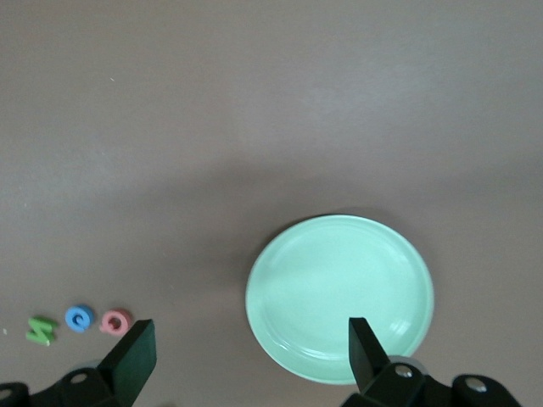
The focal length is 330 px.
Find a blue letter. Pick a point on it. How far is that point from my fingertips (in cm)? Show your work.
Where the fingertips would meet: at (251, 324), depth ~ 16.4 cm
Blue letter: at (78, 319), depth ~ 40.5 cm
Ahead = object depth - fingertip depth = 40.5 - 16.4 = 24.1 cm
Right of the fingertips ~ -23.2 cm
Down from the fingertips ~ 8.3 cm
Total distance = sqrt(ahead**2 + right**2 + down**2) = sqrt(24.1**2 + (-23.2)**2 + 8.3**2) = 34.5 cm
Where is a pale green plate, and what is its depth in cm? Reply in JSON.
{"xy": [339, 292], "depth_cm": 37.4}
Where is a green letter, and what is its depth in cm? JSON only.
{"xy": [41, 330], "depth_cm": 41.0}
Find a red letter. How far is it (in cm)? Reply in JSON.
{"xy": [114, 320], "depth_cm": 40.8}
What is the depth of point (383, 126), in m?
0.34
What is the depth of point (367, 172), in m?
0.35
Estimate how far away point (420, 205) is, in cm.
35.1
